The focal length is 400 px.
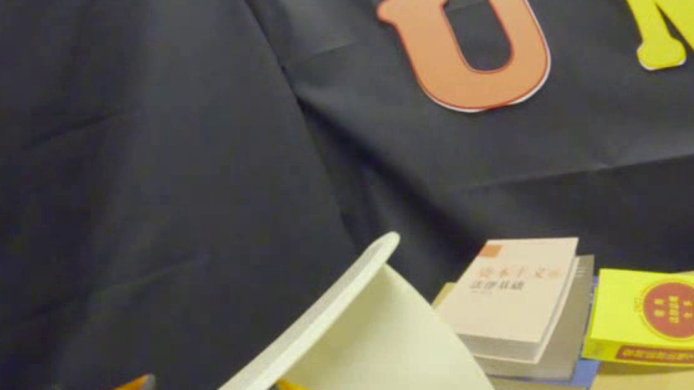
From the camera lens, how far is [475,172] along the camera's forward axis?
0.820m

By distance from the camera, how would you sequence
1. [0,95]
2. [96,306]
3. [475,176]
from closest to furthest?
1. [0,95]
2. [96,306]
3. [475,176]

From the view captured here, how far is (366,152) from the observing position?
928 mm

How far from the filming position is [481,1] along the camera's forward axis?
682 mm

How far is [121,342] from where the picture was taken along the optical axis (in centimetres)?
66.0

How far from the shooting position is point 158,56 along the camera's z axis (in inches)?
28.40

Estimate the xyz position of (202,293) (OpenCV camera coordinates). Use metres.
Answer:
(-0.288, 0.236, 0.762)

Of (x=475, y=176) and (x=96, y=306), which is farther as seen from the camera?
(x=475, y=176)

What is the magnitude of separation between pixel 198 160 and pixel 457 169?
0.541 m

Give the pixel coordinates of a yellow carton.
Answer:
(661, 318)

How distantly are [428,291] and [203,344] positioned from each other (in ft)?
1.844

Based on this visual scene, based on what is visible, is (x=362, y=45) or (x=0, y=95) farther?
(x=362, y=45)

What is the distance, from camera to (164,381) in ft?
2.321

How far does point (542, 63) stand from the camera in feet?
2.196

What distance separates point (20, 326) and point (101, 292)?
0.630ft

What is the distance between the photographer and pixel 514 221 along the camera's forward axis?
0.802m

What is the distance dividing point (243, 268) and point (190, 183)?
23.7 cm

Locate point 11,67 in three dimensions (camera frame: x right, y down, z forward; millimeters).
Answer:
(-593, -288, 511)
